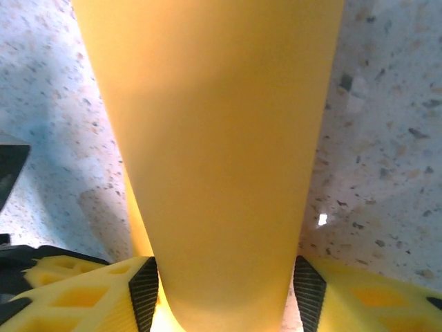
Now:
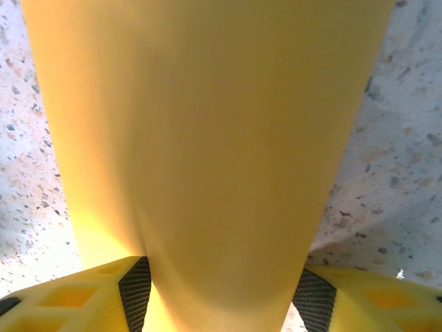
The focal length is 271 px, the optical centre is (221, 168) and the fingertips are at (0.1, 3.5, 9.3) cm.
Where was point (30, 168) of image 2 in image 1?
[104, 156]
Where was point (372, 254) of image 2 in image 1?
[370, 246]
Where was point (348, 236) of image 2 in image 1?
[346, 226]
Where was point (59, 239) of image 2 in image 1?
[117, 216]
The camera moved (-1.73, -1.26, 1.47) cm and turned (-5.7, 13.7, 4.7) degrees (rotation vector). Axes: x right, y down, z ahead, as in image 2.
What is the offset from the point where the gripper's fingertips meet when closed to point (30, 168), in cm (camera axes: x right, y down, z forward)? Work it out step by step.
In image 1: (104, 156)
Lens distortion: small
With the camera's turn undone = (104, 156) rotated by (5.7, -13.7, -4.7) degrees = (13, 139)
Shift in y = 139 - 168 = -29 px
Pixels from centre = 139 - 168 = -29 px
Depth = (focal length * move down - pixels from centre * move ahead) / shift = (271 * (-1.26) - (-29) * 1.47) / (-29) = (-341.46 - (-42.63)) / (-29) = -298.83 / (-29) = 10.3 cm
Right of the camera = (x - centre x) * depth / focal length = (30 - 221) * 10.3 / 271 = -7.3 cm
Down from the camera = (y - centre y) * depth / focal length = (168 - 168) * 10.3 / 271 = 0.0 cm
From the fingertips = (right, down, depth) - fingertips = (-7.3, 0.0, 10.3) - (0.1, 3.5, 9.3) = (-7.4, -3.5, 1.0) cm
Would the fingertips close on that exact spot? no
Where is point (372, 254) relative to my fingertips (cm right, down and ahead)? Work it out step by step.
In image 1: (370, 246)
Lens distortion: small
With the camera's turn undone = (370, 246) rotated by (5.7, -13.7, -4.7) degrees = (296, 203)
Shift in x = 296 - 372 = -76 px
Pixels from centre = 296 - 221 = 75 px
Depth = (focal length * move right - pixels from centre * move ahead) / shift = (271 * (-1.73) - 75 * 1.47) / (-76) = (-468.83 - 110.25) / (-76) = -579.08 / (-76) = 7.6 cm
Right of the camera = (x - centre x) * depth / focal length = (372 - 221) * 7.6 / 271 = 4.2 cm
Down from the camera = (y - centre y) * depth / focal length = (254 - 168) * 7.6 / 271 = 2.4 cm
From the fingertips = (right, down, depth) - fingertips = (4.2, 2.4, 7.6) - (0.1, 3.5, 9.3) = (4.1, -1.1, -1.7) cm
Would the fingertips close on that exact spot? maybe
